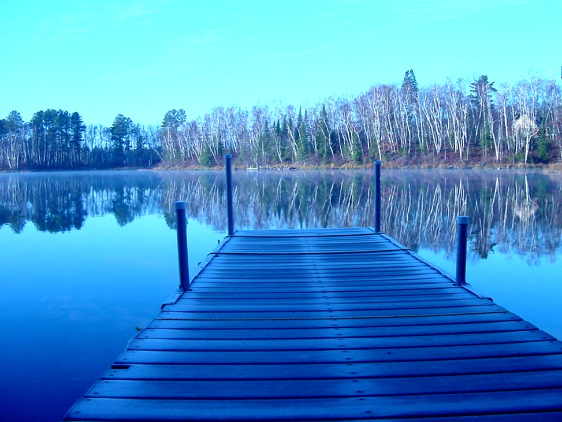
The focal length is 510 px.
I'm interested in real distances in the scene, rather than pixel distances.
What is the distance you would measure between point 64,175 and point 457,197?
39.3 meters

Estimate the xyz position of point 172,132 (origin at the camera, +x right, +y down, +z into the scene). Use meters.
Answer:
(-12.26, -8.95, 57.66)

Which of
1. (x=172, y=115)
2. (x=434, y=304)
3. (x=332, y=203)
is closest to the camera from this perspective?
(x=434, y=304)

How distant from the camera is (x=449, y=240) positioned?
871 cm

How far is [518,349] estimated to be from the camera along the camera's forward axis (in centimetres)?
245

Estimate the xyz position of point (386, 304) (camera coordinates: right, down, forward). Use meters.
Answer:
(0.68, 0.60, 3.27)

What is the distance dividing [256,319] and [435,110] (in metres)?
42.3

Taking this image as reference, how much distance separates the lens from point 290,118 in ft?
153

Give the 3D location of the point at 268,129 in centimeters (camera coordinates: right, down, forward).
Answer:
(-117, -787, 4890)

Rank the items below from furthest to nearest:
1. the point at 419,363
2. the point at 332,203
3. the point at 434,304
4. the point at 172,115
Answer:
the point at 172,115, the point at 332,203, the point at 434,304, the point at 419,363

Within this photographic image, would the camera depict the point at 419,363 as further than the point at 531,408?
Yes

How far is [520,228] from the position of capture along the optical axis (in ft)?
32.4

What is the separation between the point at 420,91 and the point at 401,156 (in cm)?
675

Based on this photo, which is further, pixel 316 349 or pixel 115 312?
pixel 115 312

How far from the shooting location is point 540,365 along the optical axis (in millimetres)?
2257

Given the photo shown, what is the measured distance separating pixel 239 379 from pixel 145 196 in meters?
18.4

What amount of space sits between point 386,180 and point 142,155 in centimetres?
4111

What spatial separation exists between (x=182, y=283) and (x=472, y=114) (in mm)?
41929

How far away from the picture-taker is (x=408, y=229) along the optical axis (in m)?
9.78

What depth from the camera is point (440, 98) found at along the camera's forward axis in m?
42.7

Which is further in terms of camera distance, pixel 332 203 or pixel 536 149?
pixel 536 149

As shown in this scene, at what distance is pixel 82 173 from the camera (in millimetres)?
50637

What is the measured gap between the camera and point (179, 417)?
1.87 metres
